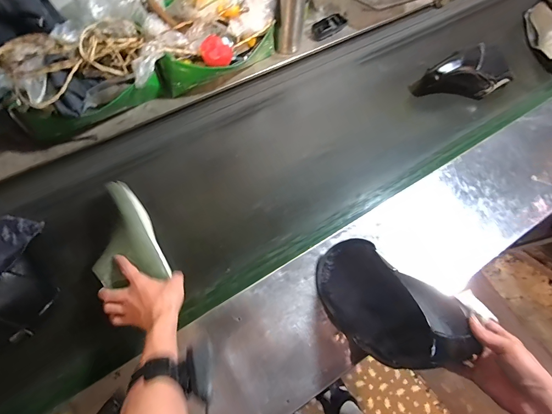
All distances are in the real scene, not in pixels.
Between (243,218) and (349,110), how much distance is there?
0.49m

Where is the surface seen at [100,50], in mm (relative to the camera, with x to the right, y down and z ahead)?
(-367, -327, 652)

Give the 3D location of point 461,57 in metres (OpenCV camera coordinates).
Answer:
(0.522, -0.421, 0.879)

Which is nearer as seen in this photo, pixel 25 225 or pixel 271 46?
pixel 25 225

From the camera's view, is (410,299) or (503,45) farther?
(503,45)

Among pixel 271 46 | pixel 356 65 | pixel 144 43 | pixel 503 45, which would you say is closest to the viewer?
pixel 144 43

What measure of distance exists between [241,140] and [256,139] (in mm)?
40

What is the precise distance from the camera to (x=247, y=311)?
1.932 ft

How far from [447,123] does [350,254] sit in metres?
0.65

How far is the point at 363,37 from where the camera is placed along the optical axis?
1.02 metres

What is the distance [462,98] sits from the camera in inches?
37.56

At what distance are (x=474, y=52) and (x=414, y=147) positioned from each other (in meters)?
0.31

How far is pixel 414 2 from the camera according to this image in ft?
3.46

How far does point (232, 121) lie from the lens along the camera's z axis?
85.3cm

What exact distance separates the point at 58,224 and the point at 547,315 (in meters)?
1.82

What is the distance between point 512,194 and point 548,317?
3.189 ft

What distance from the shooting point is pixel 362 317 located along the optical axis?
0.55 m

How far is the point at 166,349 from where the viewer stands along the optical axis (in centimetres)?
41.7

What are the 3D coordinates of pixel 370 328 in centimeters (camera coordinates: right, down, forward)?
(16.2, 20.8, 53.5)

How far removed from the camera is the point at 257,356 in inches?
22.30

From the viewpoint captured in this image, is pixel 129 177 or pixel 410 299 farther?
pixel 129 177

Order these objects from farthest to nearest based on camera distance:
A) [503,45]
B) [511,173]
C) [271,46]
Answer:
1. [503,45]
2. [271,46]
3. [511,173]

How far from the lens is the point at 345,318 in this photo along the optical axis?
0.57 meters
